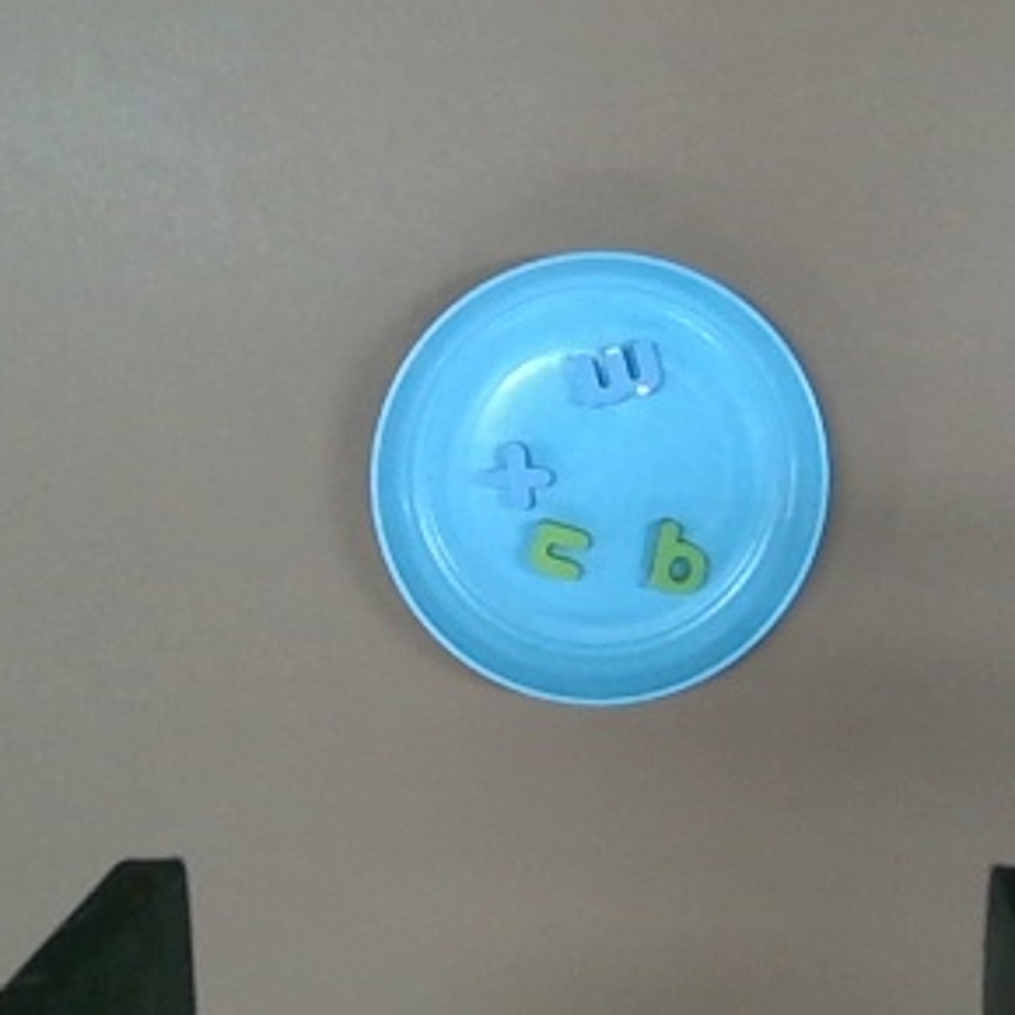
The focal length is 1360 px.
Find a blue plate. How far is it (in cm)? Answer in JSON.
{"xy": [603, 470], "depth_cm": 61.2}
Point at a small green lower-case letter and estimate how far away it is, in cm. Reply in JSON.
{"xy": [680, 565], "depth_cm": 61.6}
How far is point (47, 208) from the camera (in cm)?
58.3
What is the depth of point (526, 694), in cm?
59.7
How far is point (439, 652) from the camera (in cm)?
61.8
